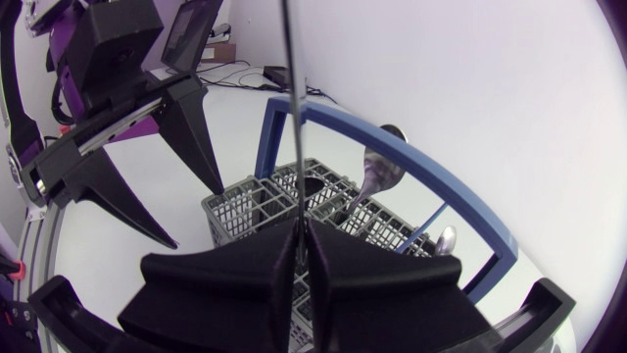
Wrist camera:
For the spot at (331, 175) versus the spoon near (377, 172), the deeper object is the spot at (331, 175).
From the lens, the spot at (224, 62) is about 1901 millimeters away.
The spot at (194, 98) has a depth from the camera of 143 millimeters.
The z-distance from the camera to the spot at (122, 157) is 377 millimeters.
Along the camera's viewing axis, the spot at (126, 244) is 230 millimeters out.
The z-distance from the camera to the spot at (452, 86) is 485 millimeters.
